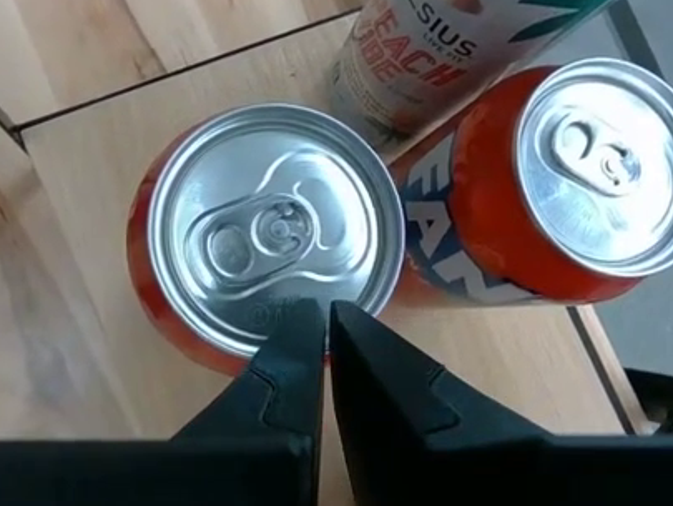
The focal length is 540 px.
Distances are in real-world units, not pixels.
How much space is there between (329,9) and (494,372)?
0.21 meters

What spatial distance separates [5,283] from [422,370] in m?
0.24

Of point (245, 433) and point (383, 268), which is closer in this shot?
point (245, 433)

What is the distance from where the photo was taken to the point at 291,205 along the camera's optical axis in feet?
0.37

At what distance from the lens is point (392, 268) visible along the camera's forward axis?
0.12 metres

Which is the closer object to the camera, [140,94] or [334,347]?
[334,347]

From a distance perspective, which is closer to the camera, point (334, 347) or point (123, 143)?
point (334, 347)

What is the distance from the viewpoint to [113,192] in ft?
0.72

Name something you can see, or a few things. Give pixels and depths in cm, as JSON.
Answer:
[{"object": "orange Fanta can", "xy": [261, 250], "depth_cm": 11.1}, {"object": "shelf", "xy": [115, 425], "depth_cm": 25.0}]

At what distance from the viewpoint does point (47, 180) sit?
0.699ft

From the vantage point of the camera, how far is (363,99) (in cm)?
21.3

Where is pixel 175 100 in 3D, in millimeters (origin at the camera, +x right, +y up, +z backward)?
(-71, 67, -230)

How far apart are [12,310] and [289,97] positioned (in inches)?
6.49

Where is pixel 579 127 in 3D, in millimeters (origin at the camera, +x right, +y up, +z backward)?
(58, 30, -135)

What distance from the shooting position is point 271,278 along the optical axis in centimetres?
11.1

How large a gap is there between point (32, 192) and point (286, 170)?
0.638ft

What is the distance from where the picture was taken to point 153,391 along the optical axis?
8.44 inches

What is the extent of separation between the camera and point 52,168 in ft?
0.70
